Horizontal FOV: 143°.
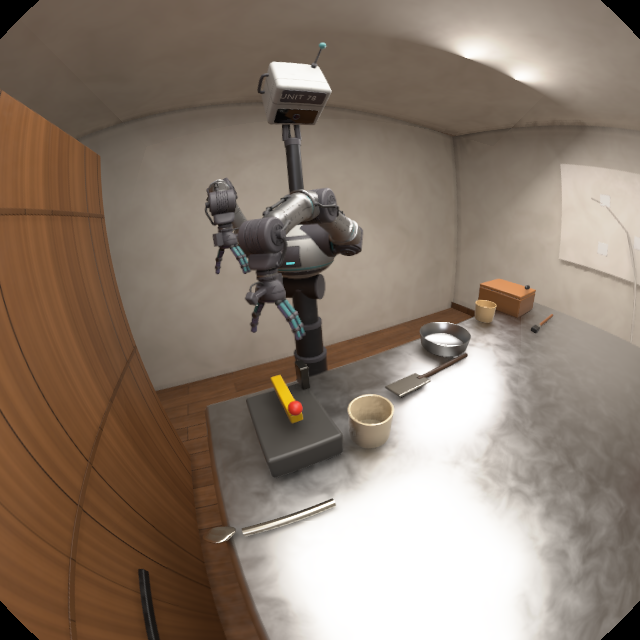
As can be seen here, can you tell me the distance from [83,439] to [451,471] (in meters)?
0.859

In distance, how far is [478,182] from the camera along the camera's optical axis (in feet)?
7.661

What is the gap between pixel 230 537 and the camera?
281mm

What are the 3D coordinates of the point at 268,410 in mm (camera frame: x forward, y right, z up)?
(510, -108, -191)

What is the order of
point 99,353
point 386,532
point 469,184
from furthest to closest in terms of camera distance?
1. point 469,184
2. point 99,353
3. point 386,532

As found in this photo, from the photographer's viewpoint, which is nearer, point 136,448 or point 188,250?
point 136,448

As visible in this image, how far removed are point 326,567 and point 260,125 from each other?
243.2 centimetres

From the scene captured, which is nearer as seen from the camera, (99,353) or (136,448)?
(99,353)

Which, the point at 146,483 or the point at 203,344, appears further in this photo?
the point at 203,344

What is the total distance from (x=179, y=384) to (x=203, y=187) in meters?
1.719

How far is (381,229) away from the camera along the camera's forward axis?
7.928 feet

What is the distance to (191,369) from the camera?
6.849ft

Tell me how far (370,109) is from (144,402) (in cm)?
284.6

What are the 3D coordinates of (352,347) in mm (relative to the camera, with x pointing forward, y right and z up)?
(2531, 324, -274)

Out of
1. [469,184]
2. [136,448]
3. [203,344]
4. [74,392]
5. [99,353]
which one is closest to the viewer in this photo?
[74,392]

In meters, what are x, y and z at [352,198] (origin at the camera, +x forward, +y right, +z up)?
(2.181, 0.301, 1.125)

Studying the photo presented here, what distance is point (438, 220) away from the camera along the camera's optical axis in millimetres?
2692

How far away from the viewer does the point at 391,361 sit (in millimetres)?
751

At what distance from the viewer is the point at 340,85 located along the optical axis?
1365 mm

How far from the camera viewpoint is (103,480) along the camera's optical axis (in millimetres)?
417

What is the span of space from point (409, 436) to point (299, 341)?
0.578 meters

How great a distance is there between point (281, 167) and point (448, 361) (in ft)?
6.305

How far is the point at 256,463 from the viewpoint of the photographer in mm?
445
